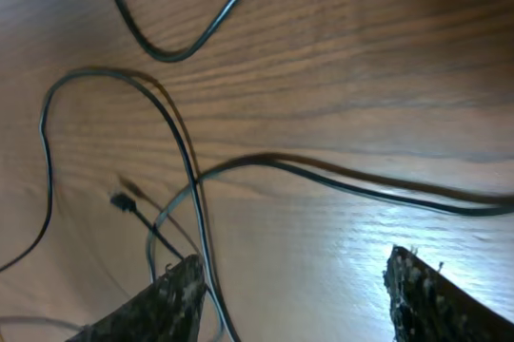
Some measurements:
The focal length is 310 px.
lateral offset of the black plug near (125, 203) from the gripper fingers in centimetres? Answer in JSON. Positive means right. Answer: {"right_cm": -15.5}
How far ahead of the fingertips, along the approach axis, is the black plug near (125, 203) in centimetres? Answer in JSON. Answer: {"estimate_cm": 18.0}
